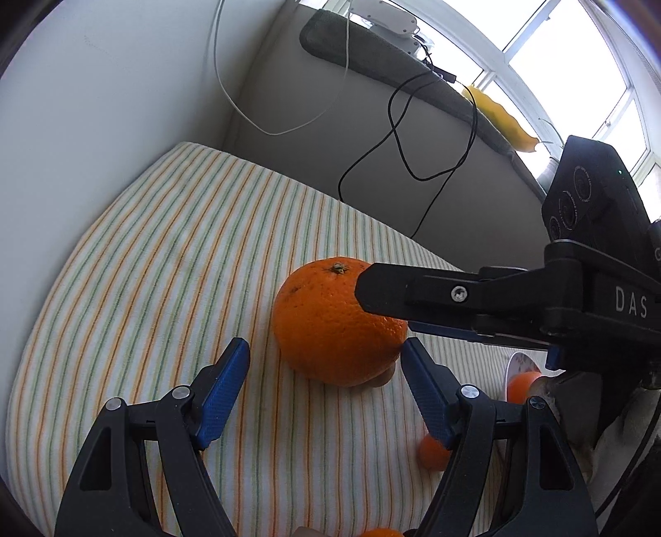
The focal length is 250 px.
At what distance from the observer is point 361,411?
0.14 m

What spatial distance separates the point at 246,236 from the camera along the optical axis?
0.550ft

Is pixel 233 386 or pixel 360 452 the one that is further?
pixel 360 452

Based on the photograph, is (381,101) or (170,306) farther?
(381,101)

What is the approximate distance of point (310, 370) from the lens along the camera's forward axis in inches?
4.48

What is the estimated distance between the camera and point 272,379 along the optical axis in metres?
0.12

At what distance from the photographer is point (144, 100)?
111 millimetres

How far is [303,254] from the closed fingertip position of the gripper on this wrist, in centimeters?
7.4

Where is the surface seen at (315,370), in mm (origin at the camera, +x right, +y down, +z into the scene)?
(-5, 45, 112)

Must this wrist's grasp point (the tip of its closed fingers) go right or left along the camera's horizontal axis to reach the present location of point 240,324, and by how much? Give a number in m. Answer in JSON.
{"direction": "left", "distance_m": 0.046}

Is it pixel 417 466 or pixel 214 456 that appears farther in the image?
pixel 417 466

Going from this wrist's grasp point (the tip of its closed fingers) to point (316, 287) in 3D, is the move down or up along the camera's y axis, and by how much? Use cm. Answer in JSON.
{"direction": "up", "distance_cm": 2.8}

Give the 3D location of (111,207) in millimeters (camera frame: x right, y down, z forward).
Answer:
(-146, -45, 123)

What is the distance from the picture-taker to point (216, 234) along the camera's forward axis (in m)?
0.16

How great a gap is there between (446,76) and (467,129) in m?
0.12

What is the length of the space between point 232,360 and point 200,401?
0.085ft

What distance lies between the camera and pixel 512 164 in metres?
0.36

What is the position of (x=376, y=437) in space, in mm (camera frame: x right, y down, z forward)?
(32, 100, 129)

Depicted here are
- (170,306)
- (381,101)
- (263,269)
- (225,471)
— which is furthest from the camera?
(381,101)

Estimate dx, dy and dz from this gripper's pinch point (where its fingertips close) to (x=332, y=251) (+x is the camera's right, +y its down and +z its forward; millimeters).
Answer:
(6, -52, 71)

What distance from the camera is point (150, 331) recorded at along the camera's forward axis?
4.05 inches

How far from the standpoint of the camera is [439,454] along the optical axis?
11.5 cm

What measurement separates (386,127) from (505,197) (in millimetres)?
302

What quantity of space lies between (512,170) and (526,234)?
20.4 cm

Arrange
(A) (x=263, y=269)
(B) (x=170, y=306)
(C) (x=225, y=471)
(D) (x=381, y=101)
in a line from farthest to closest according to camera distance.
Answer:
(D) (x=381, y=101), (A) (x=263, y=269), (B) (x=170, y=306), (C) (x=225, y=471)

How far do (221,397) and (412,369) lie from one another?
7.5 cm

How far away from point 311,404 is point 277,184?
0.593 feet
